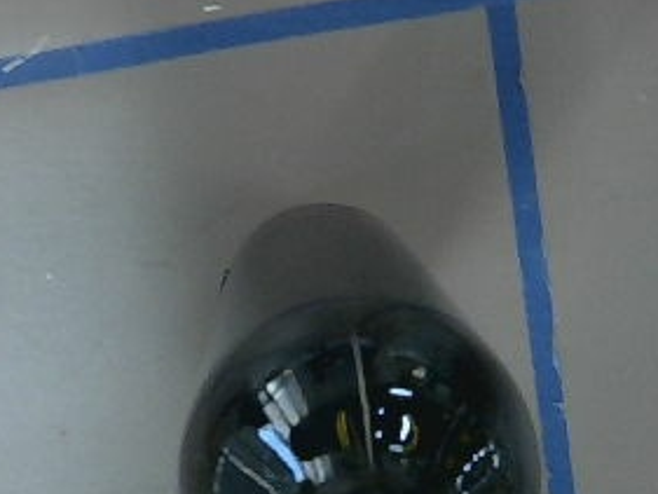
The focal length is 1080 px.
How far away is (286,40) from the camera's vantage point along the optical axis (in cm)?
36.5

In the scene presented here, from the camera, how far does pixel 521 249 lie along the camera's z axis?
38.3 centimetres

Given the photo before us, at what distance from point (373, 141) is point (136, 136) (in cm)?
8.1

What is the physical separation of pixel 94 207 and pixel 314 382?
0.608 feet

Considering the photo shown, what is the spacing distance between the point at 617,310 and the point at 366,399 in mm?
209

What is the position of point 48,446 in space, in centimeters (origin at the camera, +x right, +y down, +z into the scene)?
(-10.0, 7.1, 38.5)

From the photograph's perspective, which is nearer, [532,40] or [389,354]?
[389,354]

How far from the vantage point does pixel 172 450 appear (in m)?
0.388

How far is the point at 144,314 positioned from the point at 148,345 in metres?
0.011

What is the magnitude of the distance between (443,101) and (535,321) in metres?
0.085

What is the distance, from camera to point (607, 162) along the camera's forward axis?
1.244 ft

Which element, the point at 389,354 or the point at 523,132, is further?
the point at 523,132

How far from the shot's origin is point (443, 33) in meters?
0.368

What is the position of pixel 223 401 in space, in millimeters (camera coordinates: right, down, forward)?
(-21, 31, 214)

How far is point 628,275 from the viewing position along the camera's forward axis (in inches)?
15.22

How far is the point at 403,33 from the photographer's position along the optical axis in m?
0.367

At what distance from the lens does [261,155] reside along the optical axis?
1.218 feet

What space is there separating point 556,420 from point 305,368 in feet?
0.683

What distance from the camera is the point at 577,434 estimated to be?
0.396 meters

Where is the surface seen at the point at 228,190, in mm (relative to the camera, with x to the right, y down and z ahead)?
(-35, -19, 373)

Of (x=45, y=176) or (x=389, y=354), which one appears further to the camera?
(x=45, y=176)
